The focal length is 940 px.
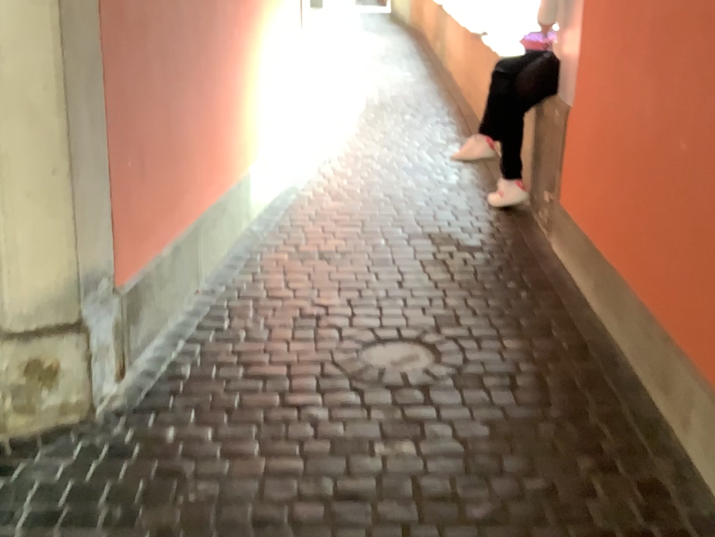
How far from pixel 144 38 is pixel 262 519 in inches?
60.4

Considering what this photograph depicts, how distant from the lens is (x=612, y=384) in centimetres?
297

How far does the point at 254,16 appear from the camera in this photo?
4.33 m

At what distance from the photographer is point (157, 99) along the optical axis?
3087 mm

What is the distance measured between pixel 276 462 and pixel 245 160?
2116 millimetres

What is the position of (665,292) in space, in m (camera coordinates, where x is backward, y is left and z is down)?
(-2.81, -0.92, 0.07)

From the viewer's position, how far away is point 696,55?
2.54 meters

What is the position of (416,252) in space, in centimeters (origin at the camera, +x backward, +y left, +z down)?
(-421, -26, -7)

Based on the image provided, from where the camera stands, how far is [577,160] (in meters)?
3.87

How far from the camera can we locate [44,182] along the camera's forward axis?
2450 mm

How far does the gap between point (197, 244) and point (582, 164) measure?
1.58m

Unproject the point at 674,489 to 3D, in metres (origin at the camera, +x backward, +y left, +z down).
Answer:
(-2.43, -0.81, 0.56)

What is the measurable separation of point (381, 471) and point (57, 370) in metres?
0.93

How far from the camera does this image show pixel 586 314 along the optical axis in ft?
11.5

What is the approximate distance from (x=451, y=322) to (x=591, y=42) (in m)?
1.28

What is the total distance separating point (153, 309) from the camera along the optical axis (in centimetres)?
316

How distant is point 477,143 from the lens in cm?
473
